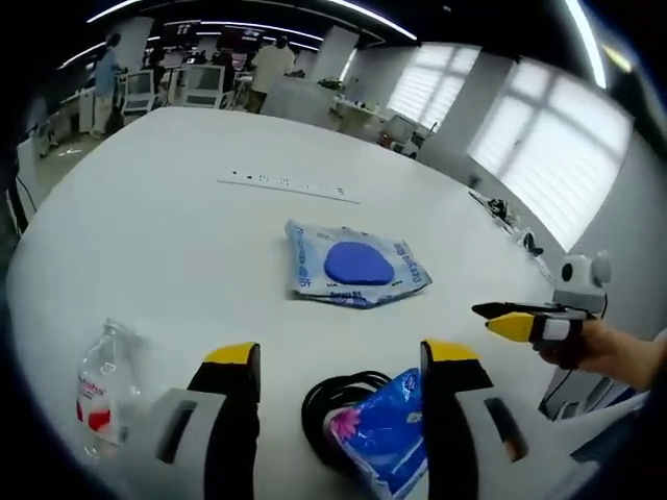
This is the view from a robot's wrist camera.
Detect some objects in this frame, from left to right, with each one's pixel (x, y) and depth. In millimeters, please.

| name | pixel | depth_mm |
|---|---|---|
| white office chair | [229, 98] | 1928 |
| black coiled cable | [337, 393] | 173 |
| wet wipes package | [341, 266] | 289 |

